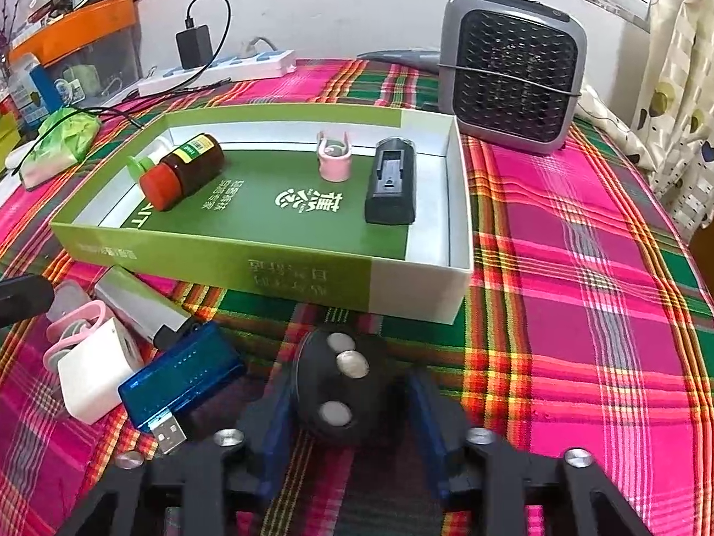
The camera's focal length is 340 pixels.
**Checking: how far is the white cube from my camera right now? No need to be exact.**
105 mm

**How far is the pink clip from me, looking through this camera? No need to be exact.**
194 mm

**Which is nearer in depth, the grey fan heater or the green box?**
the green box

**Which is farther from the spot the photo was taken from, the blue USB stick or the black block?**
the black block

